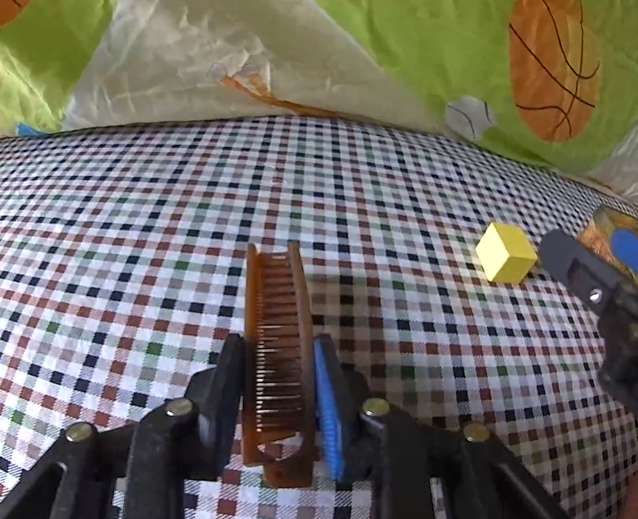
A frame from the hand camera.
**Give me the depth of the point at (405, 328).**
Approximately 15.5 cm.

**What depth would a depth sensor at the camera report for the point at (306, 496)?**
Approximately 9.9 cm.

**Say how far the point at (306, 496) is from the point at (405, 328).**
Approximately 8.9 cm.

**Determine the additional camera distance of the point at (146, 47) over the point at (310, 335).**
Approximately 7.5 cm.

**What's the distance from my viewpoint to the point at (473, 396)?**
Approximately 13.6 cm.

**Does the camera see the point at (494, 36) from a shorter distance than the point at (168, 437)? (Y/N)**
N.

